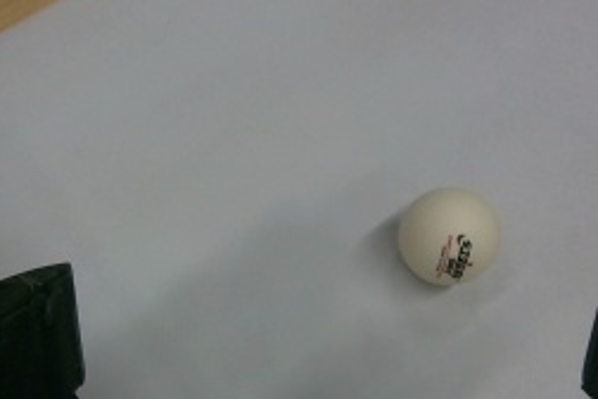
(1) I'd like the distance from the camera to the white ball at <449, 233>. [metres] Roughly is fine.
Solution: 0.19 metres
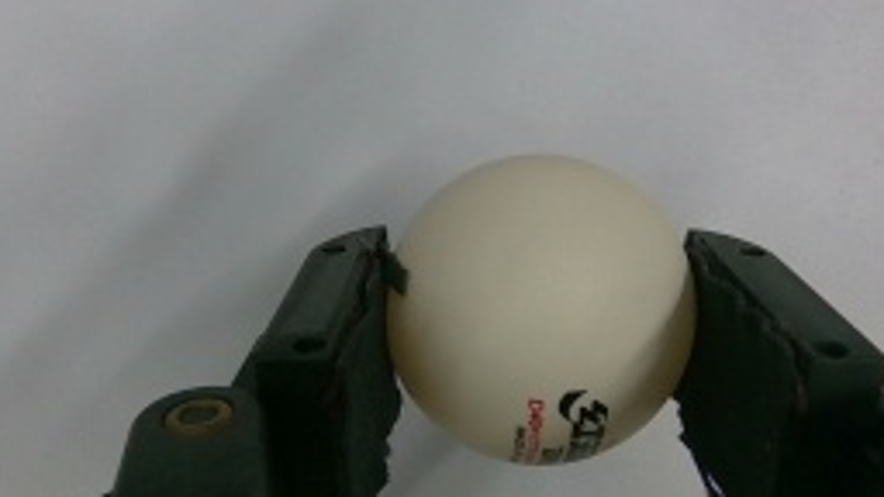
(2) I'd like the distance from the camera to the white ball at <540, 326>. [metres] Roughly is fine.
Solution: 0.07 metres
